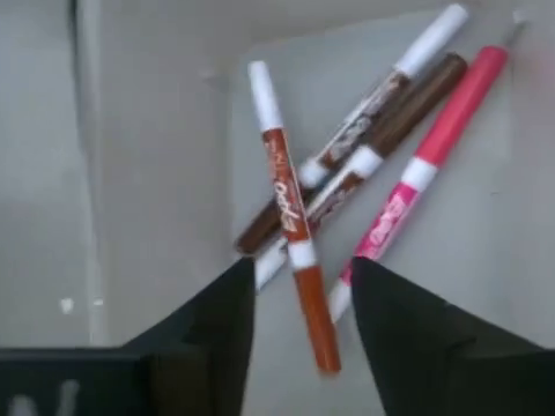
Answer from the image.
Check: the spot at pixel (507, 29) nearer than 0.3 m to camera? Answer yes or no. Yes
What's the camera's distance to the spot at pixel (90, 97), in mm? 127
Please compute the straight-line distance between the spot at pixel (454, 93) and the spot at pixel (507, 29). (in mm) 32
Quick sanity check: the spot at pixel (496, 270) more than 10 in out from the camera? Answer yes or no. No
